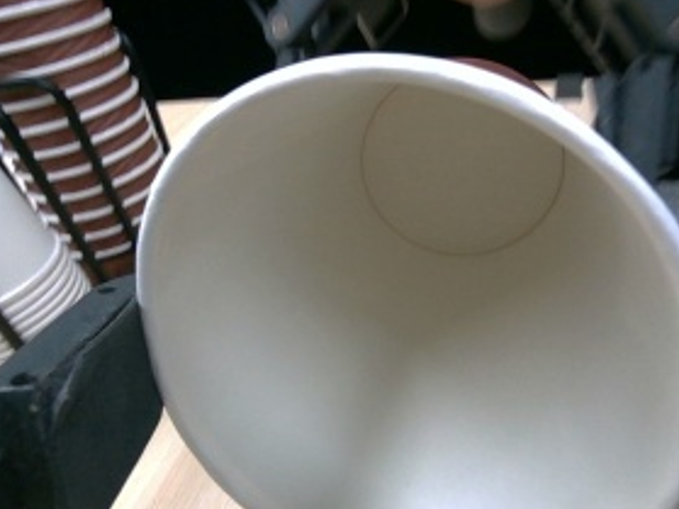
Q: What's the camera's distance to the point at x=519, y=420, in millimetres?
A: 93
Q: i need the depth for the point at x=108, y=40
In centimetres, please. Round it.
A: 29
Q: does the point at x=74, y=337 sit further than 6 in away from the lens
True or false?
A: false
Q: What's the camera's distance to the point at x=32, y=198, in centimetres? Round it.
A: 32
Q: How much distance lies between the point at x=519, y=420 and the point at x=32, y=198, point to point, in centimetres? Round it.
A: 32
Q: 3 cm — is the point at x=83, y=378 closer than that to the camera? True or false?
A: false
